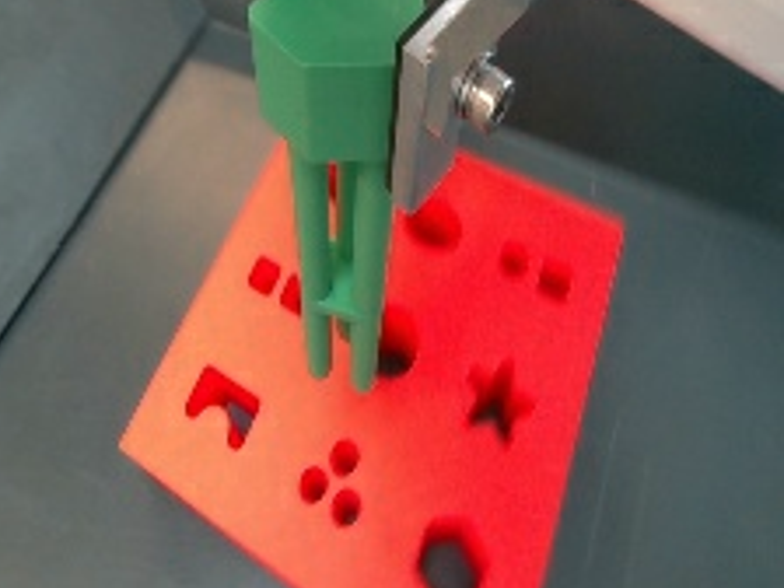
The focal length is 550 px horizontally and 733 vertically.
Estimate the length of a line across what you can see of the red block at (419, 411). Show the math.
Real size: about 23.3 cm
Edge pixels: (169, 353), (571, 447)
Size in pixels = sqrt((571 - 169)^2 + (447 - 353)^2) = 413 px
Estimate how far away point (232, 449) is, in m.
0.308
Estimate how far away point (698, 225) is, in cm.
38.4
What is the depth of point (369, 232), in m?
0.162
